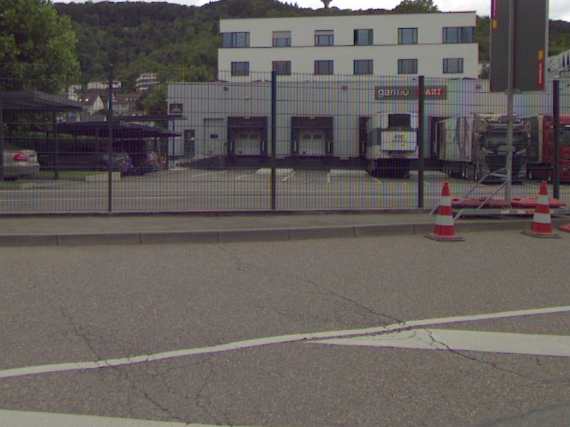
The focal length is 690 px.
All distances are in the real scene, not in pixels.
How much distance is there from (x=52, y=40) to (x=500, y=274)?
72.3ft

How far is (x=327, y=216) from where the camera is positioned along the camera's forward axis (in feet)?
32.2

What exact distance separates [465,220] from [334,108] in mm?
48462

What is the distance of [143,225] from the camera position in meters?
8.53

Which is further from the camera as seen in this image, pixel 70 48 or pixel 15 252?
pixel 70 48

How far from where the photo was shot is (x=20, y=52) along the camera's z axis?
26.7m

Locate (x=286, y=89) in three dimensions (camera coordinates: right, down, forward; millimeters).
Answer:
(0, -10035, 58181)

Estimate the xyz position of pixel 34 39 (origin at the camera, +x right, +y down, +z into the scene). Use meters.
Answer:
(-9.90, -6.57, 25.94)

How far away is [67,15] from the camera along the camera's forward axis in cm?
2756

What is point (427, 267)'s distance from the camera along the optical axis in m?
7.70

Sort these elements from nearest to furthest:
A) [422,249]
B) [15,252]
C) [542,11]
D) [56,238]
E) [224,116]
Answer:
[15,252] < [56,238] < [422,249] < [542,11] < [224,116]

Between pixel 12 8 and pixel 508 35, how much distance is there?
19.4 meters

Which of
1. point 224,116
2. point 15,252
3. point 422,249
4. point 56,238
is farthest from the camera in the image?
point 224,116

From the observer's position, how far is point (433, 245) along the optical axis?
30.6ft

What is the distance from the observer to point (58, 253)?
736 cm

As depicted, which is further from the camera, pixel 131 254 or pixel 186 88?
pixel 186 88

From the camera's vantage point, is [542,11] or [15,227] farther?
[542,11]

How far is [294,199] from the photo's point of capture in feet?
43.1

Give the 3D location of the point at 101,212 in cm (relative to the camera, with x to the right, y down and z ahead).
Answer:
(-259, 0, 959)

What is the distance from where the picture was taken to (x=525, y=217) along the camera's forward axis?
10.5 meters

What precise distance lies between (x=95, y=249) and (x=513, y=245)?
18.1 feet

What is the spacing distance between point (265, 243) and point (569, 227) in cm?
503

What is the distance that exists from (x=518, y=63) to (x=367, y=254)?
4764 mm
